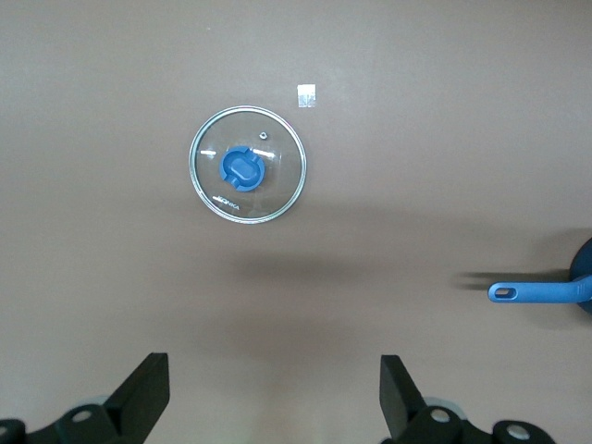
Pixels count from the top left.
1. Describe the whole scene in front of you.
I'm looking down at a smooth, greyish-beige surface that is mostly empty. A clear round lid with a blue knob sits left of centre near the top, with a small whitish piece of something close by, and a blue handle reaches in from the right edge. Two black gripper fingers show at the bottom, and soft shadows fall across the surface.
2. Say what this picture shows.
A round glass lid with a blue knob lies on a plain greyish surface, with a blue-handled object partly in view at the right and my black gripper fingers at the bottom.
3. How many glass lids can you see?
I can see one glass lid.
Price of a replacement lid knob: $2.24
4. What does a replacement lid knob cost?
It costs $2.24.
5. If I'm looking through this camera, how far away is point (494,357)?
605 millimeters
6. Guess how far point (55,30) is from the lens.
493 millimeters
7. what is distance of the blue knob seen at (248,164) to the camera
481 millimeters
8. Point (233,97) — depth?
512 millimeters
